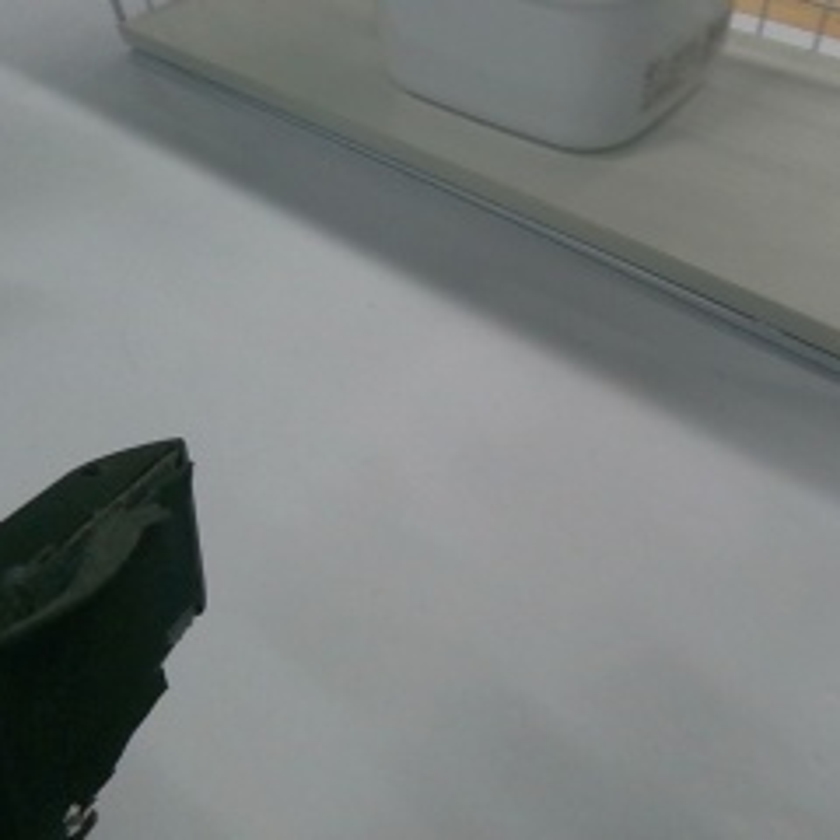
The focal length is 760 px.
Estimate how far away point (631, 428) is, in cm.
21.6
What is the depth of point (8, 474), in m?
0.213
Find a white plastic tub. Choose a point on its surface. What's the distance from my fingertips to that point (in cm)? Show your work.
Where the fingertips would meet: pixel (562, 463), depth ≈ 11.2 cm
White plastic tub: pixel (568, 71), depth ≈ 25.0 cm
Ahead = object depth - fingertip depth = 25.0 - 11.2 = 13.8 cm
Right of the fingertips ≈ 1.3 cm
Down from the fingertips ≈ -12.1 cm
Distance = √(ahead² + right² + down²) = √(13.8² + 1.3² + (-12.1)²) = 18.4 cm
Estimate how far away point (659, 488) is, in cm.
20.4
